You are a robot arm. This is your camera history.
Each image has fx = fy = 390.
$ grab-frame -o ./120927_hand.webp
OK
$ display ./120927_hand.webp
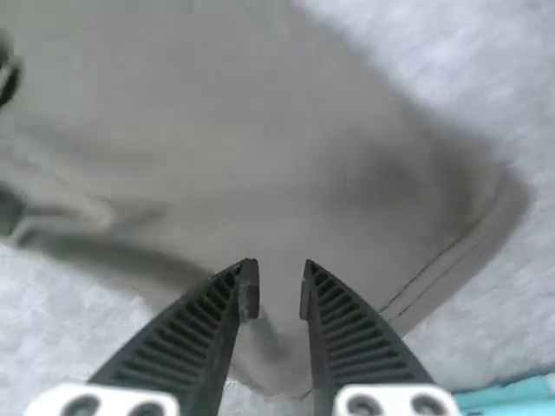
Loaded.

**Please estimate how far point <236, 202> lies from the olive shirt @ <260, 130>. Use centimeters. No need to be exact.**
3 cm

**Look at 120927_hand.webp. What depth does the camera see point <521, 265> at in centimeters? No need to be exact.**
19 cm

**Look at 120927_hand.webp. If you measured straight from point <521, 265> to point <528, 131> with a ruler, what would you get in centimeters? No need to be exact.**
7 cm

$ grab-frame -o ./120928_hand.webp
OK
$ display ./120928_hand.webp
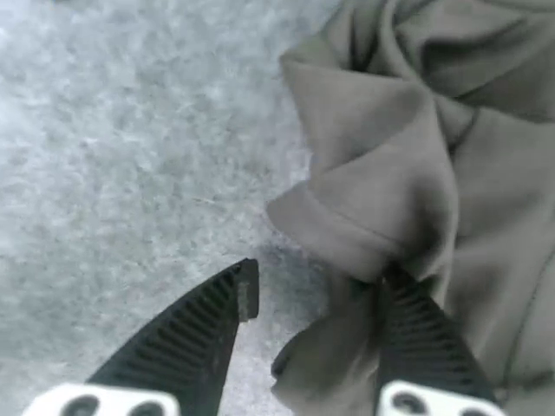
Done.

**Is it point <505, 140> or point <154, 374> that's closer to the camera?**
point <154, 374>

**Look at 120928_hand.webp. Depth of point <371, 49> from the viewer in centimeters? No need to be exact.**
10 cm

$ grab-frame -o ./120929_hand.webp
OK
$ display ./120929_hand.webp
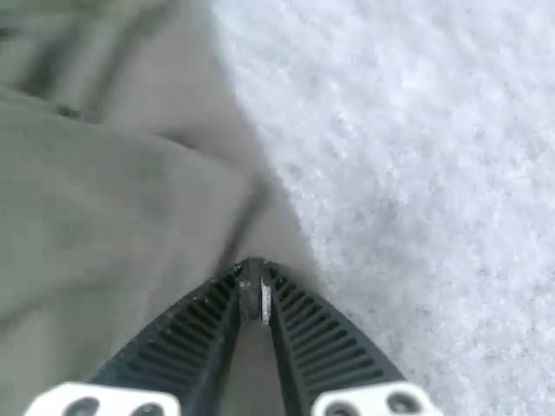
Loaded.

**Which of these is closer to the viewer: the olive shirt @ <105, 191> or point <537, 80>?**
the olive shirt @ <105, 191>

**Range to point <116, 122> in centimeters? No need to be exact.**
12 cm

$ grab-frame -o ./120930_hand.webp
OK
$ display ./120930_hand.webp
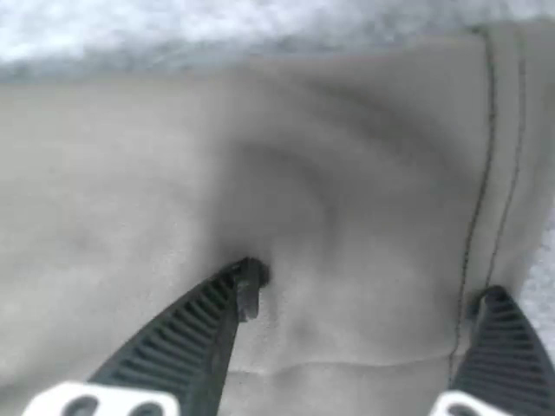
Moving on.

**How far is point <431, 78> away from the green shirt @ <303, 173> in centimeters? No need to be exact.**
4 cm

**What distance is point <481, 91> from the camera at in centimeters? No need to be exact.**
10 cm

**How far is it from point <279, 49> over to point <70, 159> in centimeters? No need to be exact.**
7 cm

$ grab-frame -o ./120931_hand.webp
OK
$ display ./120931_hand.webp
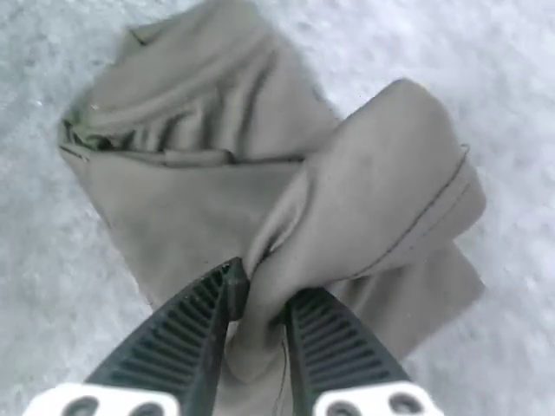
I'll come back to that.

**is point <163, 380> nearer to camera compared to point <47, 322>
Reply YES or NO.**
YES

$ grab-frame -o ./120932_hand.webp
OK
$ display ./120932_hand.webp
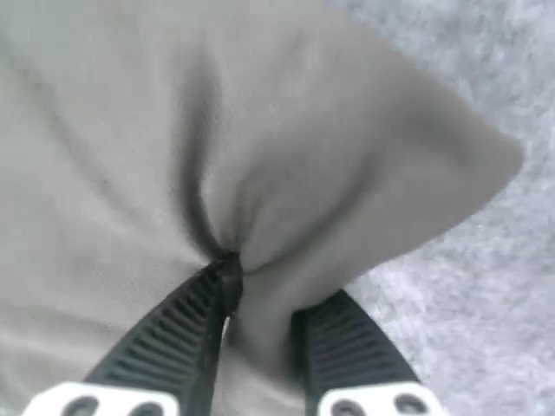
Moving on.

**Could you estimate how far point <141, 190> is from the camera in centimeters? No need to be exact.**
13 cm

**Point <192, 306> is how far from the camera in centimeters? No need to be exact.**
10 cm

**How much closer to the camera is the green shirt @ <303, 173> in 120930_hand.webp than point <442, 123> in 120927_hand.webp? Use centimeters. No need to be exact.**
5 cm

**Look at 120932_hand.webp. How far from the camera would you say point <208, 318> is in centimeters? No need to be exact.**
10 cm

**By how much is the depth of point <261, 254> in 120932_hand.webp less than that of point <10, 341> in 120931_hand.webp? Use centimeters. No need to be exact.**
5 cm

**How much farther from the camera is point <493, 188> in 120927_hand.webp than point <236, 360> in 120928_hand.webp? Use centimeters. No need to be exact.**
3 cm

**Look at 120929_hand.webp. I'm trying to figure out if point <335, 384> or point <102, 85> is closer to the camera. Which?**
point <335, 384>

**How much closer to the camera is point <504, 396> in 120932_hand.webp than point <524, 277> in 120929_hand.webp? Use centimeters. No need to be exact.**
3 cm

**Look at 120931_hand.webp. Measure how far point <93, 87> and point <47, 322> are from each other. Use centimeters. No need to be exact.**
11 cm

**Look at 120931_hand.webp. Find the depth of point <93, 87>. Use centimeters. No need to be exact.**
16 cm

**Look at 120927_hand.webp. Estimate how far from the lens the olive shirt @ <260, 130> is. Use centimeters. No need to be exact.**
16 cm

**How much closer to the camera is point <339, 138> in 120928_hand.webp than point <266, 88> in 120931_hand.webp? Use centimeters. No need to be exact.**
6 cm

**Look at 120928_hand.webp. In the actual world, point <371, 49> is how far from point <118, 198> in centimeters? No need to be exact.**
8 cm

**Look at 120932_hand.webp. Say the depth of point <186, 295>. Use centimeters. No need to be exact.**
11 cm

